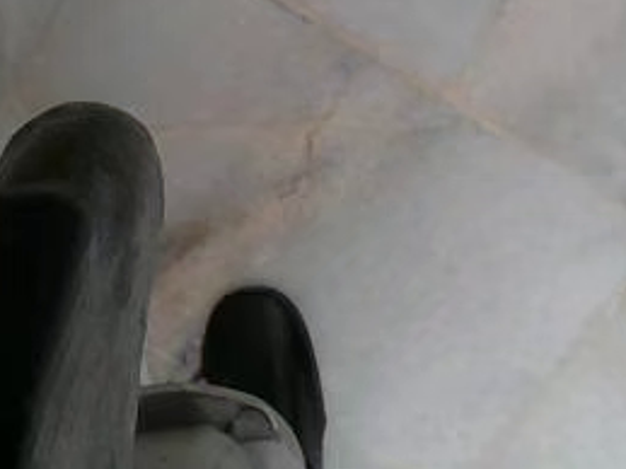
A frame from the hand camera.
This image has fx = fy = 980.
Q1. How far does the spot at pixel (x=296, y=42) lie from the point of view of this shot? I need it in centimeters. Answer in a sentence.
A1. In this image, the depth of the spot at pixel (x=296, y=42) is roughly 64 centimeters.

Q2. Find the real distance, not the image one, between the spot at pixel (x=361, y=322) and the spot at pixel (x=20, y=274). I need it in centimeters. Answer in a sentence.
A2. The segment joining the spot at pixel (x=361, y=322) and the spot at pixel (x=20, y=274) has a length of 59 centimeters.

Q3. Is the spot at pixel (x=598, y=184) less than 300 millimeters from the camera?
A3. No.

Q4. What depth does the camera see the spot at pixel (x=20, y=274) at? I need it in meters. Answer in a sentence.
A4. From the viewpoint of this photo, the spot at pixel (x=20, y=274) is 0.07 meters away.

